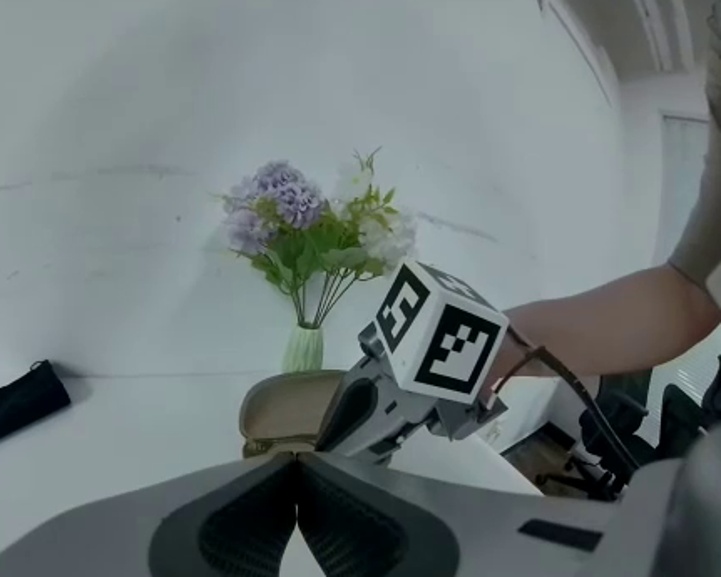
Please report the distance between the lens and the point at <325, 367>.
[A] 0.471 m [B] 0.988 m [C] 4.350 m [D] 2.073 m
A

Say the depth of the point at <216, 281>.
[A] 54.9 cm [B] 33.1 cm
B

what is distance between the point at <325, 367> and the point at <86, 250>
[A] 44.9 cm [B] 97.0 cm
A

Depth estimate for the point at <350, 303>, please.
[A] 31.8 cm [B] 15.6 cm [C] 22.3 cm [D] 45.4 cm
D

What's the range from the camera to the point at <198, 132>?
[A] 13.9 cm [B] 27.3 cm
B

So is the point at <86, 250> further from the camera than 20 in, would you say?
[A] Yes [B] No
B

